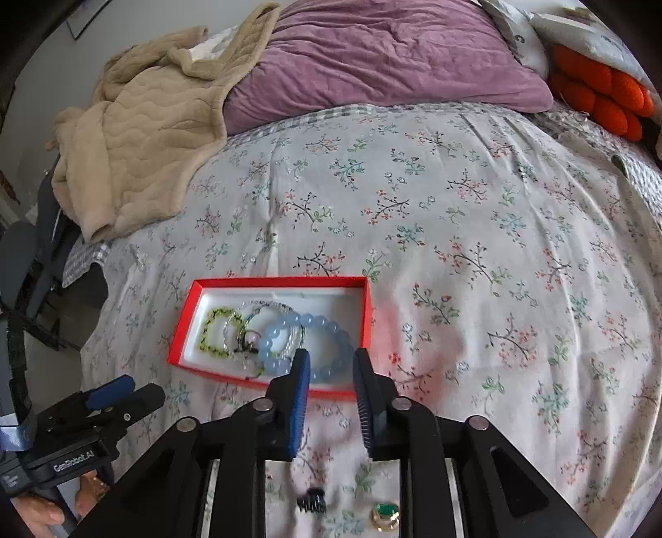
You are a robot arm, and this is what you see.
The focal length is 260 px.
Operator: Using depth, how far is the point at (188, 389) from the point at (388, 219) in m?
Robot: 0.298 meters
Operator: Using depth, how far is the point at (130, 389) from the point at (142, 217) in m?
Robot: 0.382 meters
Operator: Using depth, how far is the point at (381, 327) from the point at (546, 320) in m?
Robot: 0.170 meters
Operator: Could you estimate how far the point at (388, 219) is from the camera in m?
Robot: 0.287 meters
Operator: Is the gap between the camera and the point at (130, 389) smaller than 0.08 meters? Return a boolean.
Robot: False
